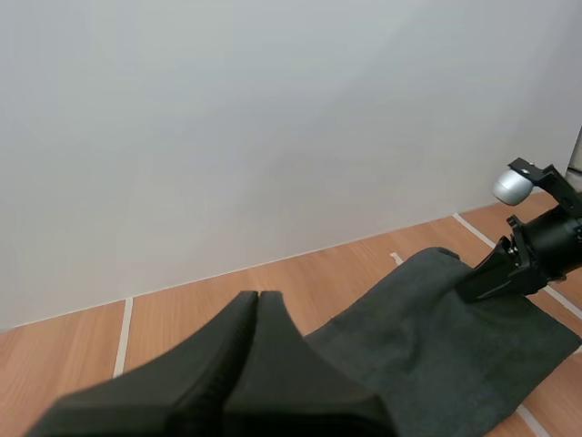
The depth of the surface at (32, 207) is 46.5 cm.
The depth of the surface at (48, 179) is 45.2 cm.
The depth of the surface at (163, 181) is 49.5 cm.
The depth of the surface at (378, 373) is 41.2 cm.
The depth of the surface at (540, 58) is 55.9 cm.
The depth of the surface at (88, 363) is 48.4 cm.
